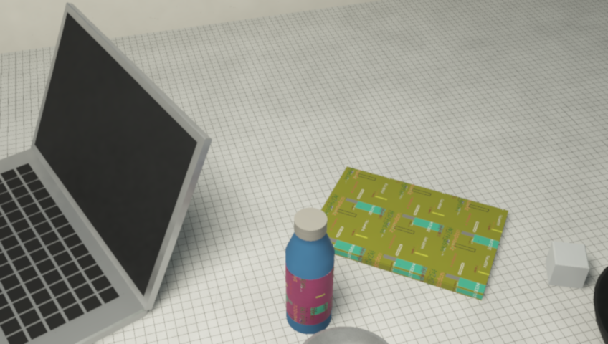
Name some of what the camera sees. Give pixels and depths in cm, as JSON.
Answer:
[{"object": "block", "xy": [567, 264], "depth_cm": 74.4}, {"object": "book", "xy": [414, 231], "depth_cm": 81.4}]

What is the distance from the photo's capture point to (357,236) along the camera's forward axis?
2.647 ft

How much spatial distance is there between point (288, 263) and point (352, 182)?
0.776 feet

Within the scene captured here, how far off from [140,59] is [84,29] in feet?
0.970

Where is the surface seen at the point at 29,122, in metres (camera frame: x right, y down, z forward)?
(-0.375, -0.067, 0.982)

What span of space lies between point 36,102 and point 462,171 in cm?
59.9

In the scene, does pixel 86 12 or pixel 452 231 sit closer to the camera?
pixel 452 231

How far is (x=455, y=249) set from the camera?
0.794 metres

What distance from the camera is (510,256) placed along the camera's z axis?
798 millimetres

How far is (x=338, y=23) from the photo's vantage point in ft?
3.938

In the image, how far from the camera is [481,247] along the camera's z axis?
0.795m

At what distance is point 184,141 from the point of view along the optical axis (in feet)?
2.199

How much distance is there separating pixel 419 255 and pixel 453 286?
0.172 feet

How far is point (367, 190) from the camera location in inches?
34.09

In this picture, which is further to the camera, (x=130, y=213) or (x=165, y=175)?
(x=130, y=213)

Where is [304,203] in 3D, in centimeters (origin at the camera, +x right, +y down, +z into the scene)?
(0.0, 3.8, 86.3)

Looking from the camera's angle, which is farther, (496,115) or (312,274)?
(496,115)

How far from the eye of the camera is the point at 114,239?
2.515 ft
